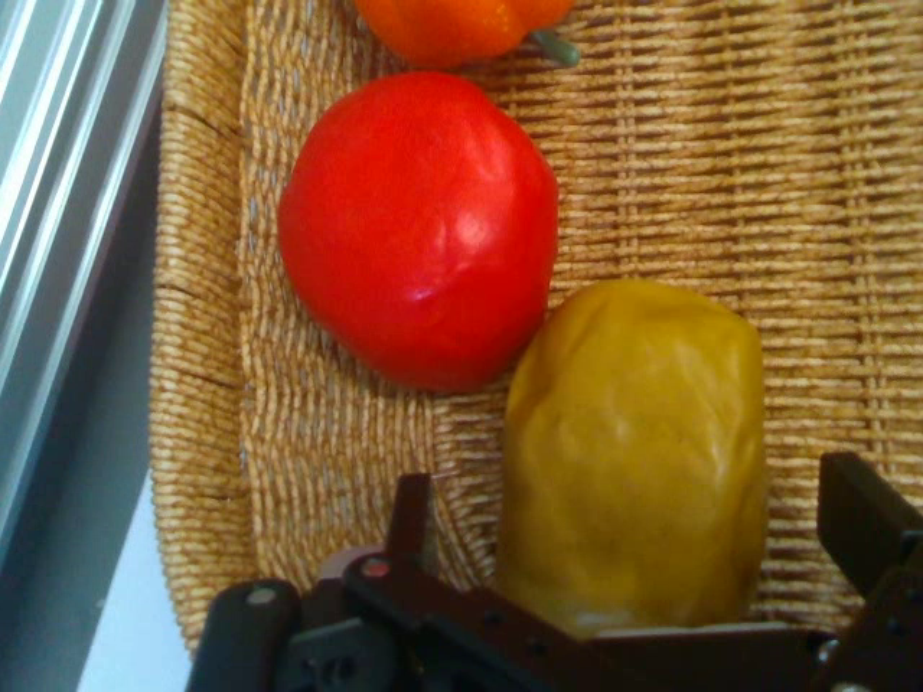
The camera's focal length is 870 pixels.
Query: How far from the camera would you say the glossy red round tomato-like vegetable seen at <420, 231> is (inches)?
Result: 7.8 inches.
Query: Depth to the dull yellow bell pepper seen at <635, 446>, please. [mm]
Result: 183 millimeters.
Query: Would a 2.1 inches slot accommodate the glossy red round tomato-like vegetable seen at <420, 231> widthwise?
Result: Nope.
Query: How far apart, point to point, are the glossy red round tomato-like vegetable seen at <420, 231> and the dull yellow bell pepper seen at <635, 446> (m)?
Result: 0.067 meters.
